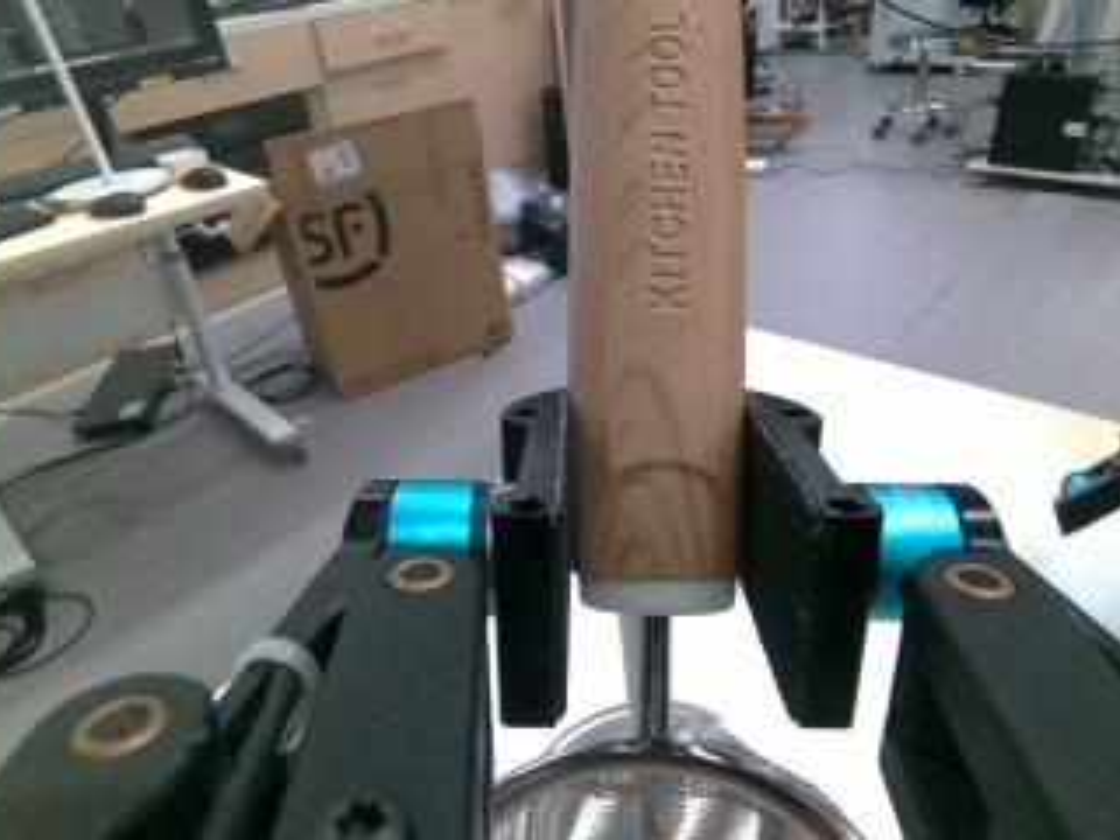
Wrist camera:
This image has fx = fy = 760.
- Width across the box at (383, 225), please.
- I'd say 53.2 cm.
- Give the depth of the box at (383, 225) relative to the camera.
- The box at (383, 225) sits about 182.2 cm away.
